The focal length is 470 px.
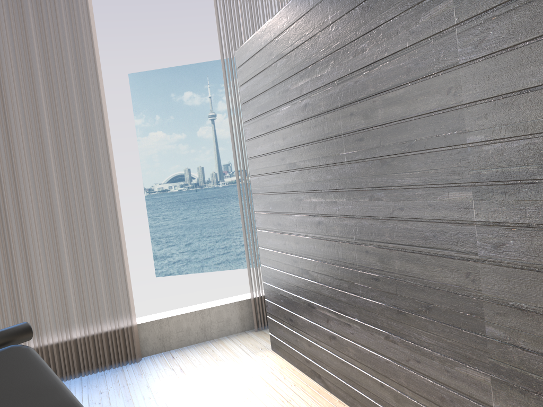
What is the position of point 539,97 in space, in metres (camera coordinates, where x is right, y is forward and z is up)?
(0.72, 1.26, 0.28)

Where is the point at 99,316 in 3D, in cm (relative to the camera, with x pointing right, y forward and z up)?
(-124, 338, -81)

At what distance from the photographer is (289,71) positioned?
101 inches

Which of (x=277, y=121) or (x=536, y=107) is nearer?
(x=536, y=107)

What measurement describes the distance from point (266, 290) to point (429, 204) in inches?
72.5

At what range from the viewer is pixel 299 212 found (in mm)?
2690

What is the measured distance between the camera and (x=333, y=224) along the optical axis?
2.35 meters

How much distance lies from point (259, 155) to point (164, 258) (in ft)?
105

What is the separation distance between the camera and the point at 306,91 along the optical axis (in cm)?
243

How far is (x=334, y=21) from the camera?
2.11 metres

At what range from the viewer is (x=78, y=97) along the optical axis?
10.9 ft

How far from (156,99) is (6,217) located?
31642 millimetres

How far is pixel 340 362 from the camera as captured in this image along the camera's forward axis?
8.12ft

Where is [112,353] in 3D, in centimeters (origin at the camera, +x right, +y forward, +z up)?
(-115, 341, -109)

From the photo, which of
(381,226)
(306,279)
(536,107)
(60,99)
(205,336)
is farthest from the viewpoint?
(205,336)

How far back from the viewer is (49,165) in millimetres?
3261

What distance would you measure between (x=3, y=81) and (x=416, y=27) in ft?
8.98

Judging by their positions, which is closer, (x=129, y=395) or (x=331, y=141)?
(x=331, y=141)

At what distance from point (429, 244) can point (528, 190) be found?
18.3 inches

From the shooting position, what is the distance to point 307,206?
2.59m

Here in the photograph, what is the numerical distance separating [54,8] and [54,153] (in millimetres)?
1017

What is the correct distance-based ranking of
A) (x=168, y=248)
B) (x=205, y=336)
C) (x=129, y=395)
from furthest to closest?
1. (x=168, y=248)
2. (x=205, y=336)
3. (x=129, y=395)

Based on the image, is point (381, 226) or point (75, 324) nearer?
point (381, 226)
